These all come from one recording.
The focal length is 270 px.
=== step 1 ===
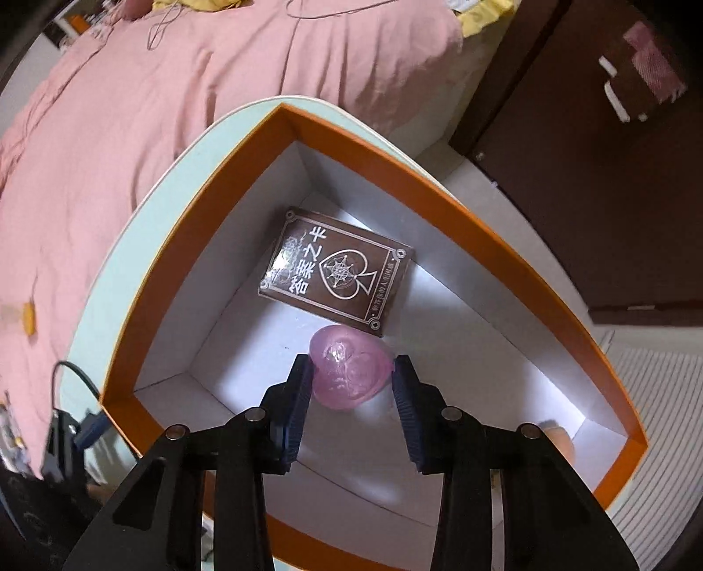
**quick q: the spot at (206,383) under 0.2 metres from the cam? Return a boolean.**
true

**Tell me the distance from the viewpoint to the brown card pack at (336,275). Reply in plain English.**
It's 0.111 metres away.

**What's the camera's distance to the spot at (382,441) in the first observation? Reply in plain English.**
0.126 metres from the camera.

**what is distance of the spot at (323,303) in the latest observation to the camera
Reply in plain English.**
0.111 metres from the camera.

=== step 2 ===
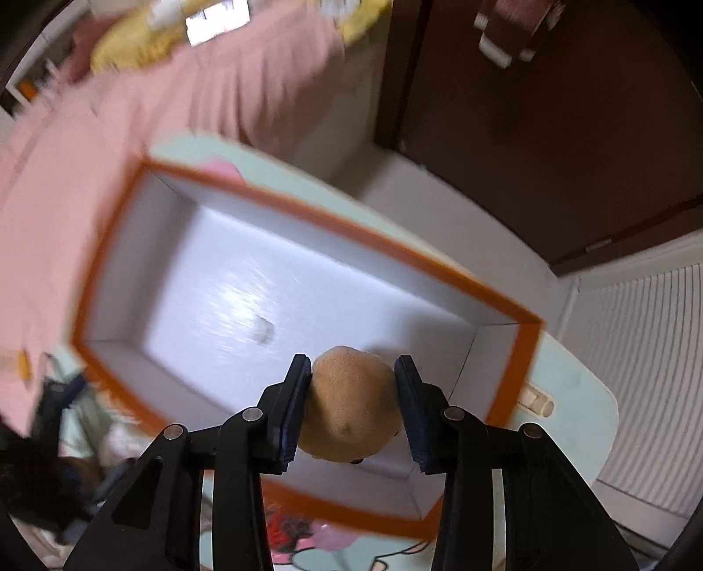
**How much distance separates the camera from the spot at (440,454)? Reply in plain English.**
Somewhere near 0.063 metres.

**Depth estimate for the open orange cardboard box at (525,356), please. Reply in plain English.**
The camera is 0.127 metres from the open orange cardboard box at (525,356).

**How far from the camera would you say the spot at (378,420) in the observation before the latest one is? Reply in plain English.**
Looks like 0.127 metres.

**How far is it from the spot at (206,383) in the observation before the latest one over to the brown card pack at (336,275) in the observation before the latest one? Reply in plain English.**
Just about 0.094 metres.

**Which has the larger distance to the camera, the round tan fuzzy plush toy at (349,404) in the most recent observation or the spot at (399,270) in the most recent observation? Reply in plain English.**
I think the spot at (399,270) in the most recent observation.

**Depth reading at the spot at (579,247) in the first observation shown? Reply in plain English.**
About 0.558 metres.

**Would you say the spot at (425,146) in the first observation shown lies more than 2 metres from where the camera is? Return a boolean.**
false

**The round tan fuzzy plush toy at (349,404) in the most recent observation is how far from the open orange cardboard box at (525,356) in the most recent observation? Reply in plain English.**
Around 0.105 metres, point to point.

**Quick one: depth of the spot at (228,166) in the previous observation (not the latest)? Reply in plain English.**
Its depth is about 0.071 metres.

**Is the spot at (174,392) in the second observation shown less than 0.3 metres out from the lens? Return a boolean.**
true

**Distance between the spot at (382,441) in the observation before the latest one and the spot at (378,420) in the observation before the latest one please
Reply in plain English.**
Around 0.013 metres, point to point.

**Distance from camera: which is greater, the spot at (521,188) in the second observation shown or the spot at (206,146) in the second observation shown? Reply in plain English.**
It would be the spot at (521,188) in the second observation shown.

